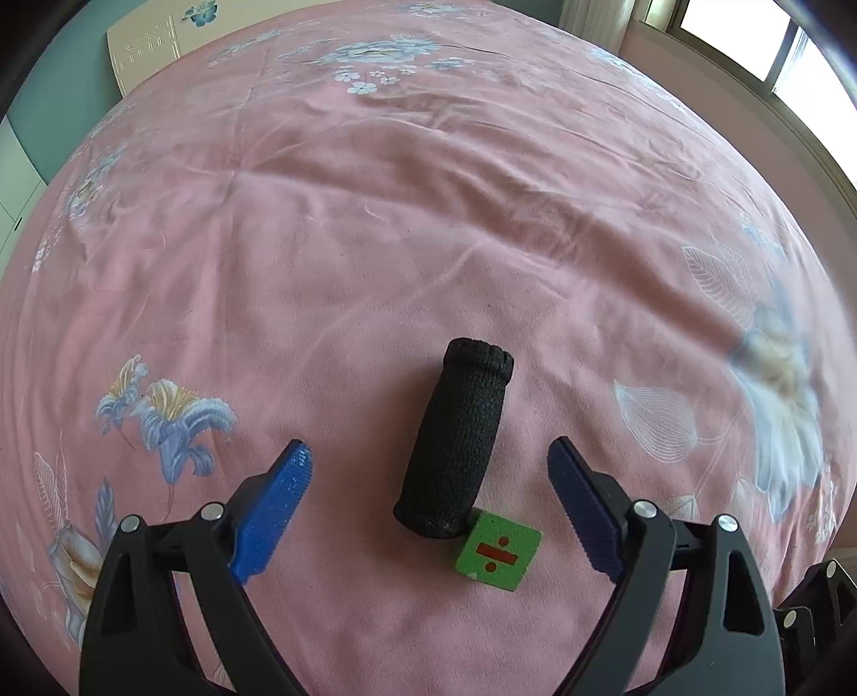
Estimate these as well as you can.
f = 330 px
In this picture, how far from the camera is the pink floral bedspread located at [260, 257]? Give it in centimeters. Around 18.8 cm.
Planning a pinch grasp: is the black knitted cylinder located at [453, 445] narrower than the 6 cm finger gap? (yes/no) Yes.
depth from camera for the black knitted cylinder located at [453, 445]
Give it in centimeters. Around 12.6 cm.
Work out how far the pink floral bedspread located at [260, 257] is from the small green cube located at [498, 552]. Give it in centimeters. Around 21.4 cm.
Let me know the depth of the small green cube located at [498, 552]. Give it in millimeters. Around 113 mm.
